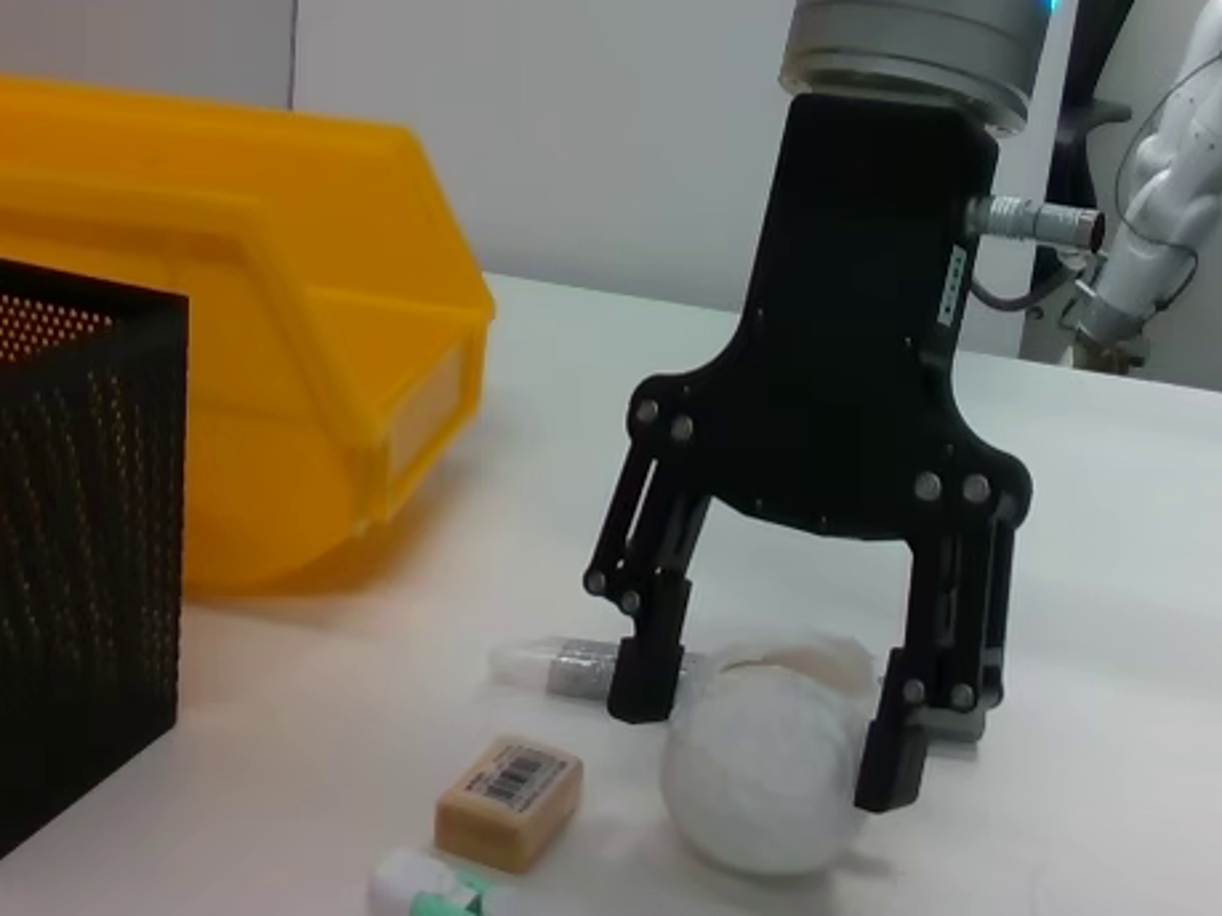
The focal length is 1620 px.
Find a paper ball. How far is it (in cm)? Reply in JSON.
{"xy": [762, 781], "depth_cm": 34.6}
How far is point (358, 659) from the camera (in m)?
0.443
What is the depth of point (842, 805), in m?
0.352
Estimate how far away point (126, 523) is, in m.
0.366
